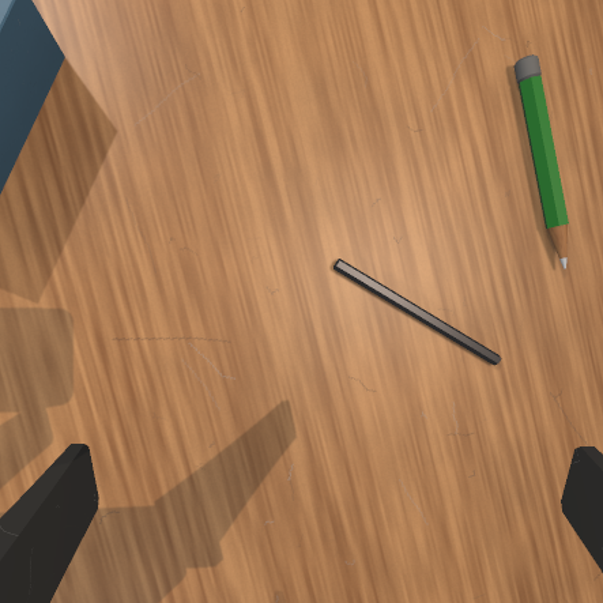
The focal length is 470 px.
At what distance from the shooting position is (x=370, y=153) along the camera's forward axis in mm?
186

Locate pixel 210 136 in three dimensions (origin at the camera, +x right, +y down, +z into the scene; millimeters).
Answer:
(-34, -60, 175)

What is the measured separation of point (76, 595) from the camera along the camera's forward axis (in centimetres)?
16.4

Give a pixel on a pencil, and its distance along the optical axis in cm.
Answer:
(543,153), 19.2 cm

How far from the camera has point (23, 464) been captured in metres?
0.16

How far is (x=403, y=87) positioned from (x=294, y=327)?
104 mm

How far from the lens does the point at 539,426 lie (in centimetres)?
19.9

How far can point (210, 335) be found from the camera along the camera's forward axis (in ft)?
0.57

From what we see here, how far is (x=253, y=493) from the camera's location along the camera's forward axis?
17.6 centimetres

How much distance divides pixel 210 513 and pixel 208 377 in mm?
51

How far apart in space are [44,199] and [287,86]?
0.319 ft

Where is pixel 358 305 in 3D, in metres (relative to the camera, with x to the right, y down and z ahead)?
(0.022, 0.002, 0.185)

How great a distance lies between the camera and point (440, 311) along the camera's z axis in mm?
191

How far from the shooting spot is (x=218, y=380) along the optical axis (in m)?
0.17
